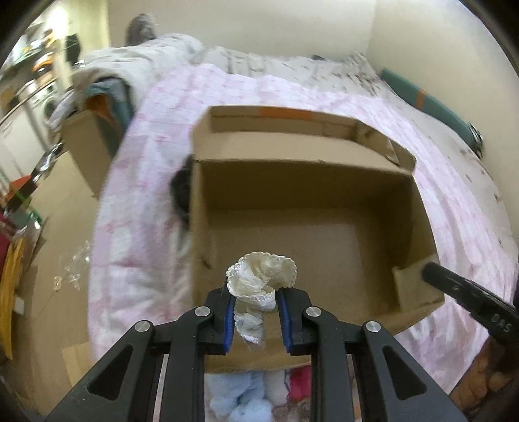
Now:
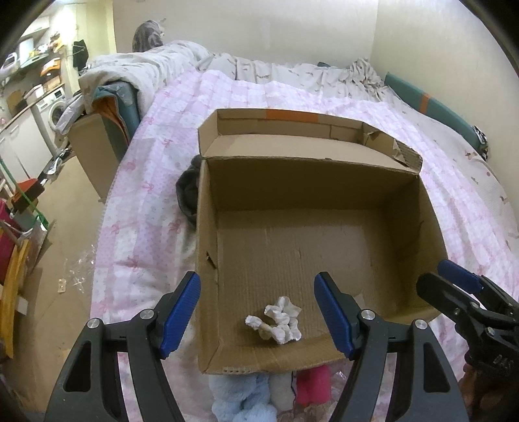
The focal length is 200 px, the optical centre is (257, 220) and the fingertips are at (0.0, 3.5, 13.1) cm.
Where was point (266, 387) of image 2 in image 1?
[261, 383]
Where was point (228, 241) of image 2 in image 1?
[221, 240]
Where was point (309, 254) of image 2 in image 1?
[302, 253]
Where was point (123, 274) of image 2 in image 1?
[119, 274]
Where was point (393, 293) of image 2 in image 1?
[384, 292]
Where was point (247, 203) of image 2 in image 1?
[240, 203]
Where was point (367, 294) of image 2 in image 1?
[357, 293]
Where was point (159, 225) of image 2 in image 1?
[153, 224]
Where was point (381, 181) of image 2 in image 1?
[374, 182]
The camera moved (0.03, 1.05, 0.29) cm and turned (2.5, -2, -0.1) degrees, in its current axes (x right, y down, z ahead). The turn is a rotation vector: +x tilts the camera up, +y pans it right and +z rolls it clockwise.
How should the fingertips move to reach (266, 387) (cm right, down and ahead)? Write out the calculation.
In image 1: (261, 383)
Lens distortion: large, but it mostly cancels out here
Corrected for the turn = (261, 383) rotated by (-2.5, 2, 0.1) degrees = (268, 398)
Disparity in y = 398 - 387 = 11 px
Pixels from centre = 398 - 220 = 178 px
Depth = (focal length * move down - pixels from centre * move ahead) / disparity = (200 * 1.05 - 178 * 0.29) / 11 = (210 - 51.62) / 11 = 158.38 / 11 = 14.4 cm
Right of the camera: about 1.0 cm
Down from the camera: about 16.2 cm
Offset = (right, down, depth) - fingertips = (1.0, 16.2, 14.4) - (0.0, 3.5, 13.1) = (1.0, 12.7, 1.3) cm
Would closing now pinch that exact spot? no
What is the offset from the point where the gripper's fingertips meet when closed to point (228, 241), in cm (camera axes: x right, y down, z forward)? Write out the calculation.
In image 1: (221, 240)
Lens distortion: small
Corrected for the turn = (221, 240) rotated by (-2.5, 2, 0.1) degrees = (228, 249)
Disparity in y = 249 - 241 = 8 px, too small to triangulate
Depth by eye: about 25.2 cm
Right of the camera = (x - centre x) * depth / focal length = (228 - 257) * 25.2 / 200 = -3.7 cm
Down from the camera = (y - centre y) * depth / focal length = (241 - 220) * 25.2 / 200 = 2.6 cm
Offset = (right, down, depth) - fingertips = (-3.7, 2.6, 25.2) - (0.0, 3.5, 13.1) = (-3.7, -0.9, 12.1) cm
Would closing now pinch that exact spot? no
